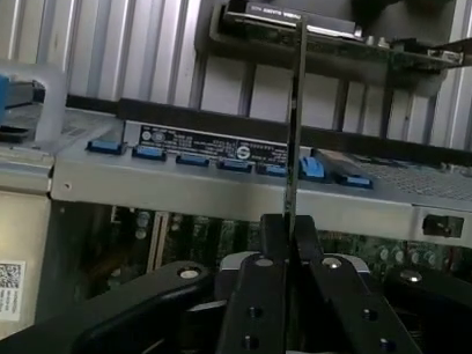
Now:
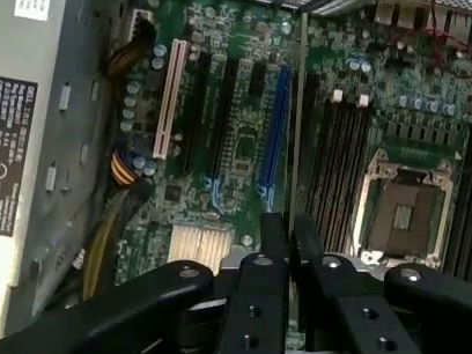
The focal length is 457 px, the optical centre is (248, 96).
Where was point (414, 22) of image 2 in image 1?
hidden
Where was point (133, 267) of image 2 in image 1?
out of view
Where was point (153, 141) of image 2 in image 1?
hidden
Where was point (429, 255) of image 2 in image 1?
out of view
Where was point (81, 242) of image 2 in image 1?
out of view
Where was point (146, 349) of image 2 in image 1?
on the gripper
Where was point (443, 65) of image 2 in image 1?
hidden
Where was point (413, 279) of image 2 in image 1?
on the gripper
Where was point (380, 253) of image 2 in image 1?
out of view
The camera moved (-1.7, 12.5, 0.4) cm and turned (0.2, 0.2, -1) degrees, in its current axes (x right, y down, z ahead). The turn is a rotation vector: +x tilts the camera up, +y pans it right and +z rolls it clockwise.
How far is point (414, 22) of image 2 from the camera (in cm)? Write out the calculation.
Match in image 1: hidden, so can't triangulate
Depth ≈ 34.8 cm
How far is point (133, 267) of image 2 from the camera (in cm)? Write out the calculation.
Match in image 1: out of view, so can't triangulate
Depth ≈ 34.3 cm
